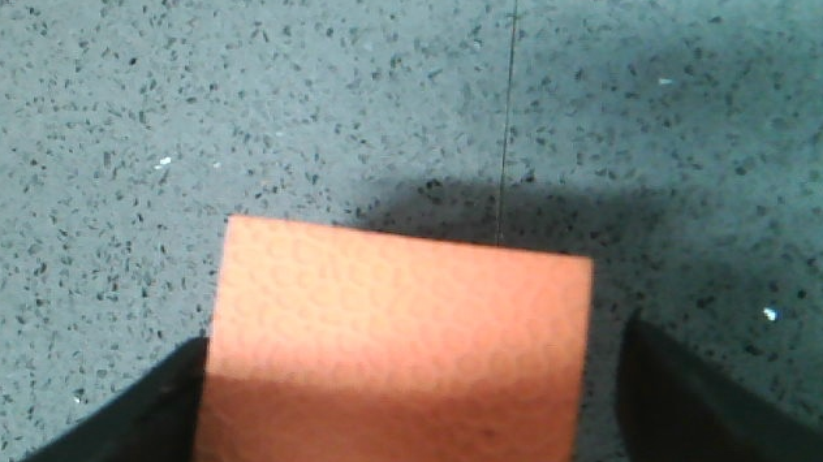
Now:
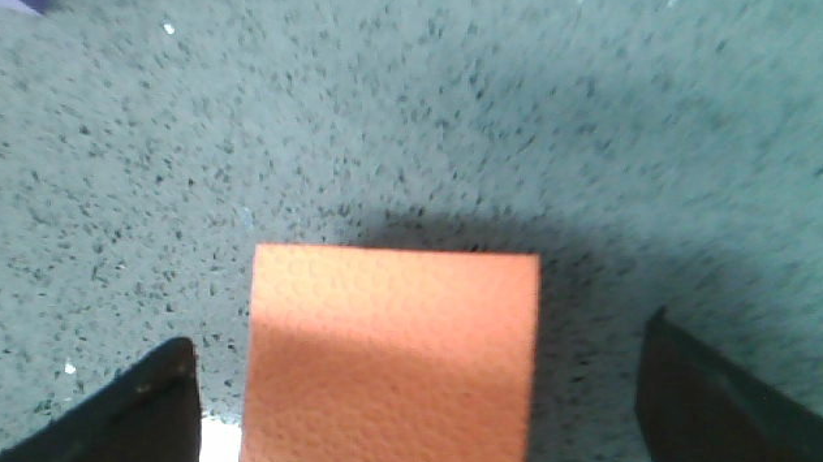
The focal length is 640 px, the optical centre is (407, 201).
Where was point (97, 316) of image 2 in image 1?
out of view
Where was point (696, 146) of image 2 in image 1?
[29, 54]
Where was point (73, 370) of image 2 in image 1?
out of view
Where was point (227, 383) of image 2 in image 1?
out of view
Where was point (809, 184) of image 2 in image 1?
[126, 75]
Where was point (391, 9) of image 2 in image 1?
out of view
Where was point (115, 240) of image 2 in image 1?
out of view
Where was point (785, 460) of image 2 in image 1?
on the gripper
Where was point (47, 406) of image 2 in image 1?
out of view
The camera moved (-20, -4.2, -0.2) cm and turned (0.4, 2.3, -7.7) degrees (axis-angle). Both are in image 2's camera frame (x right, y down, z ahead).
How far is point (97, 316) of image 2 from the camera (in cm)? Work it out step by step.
Match in image 1: out of view, so can't triangulate
Depth by eye: about 20.0 cm
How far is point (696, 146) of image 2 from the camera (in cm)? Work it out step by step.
Match in image 1: (29, 54)
Lens distortion: small
With the camera's turn undone = (29, 54) rotated by (-0.4, -2.3, 7.7) degrees = (18, 3)
Shift in x = 18 - 696 = -678 px
Pixels from centre = 18 - 407 = -389 px
Depth = (focal length * move right - pixels from centre * move ahead) / shift = (640 * (-20) - (-389) * (-0.2)) / (-678) = (-12800 - 77.8) / (-678) = -12877.8 / (-678) = 19.0 cm
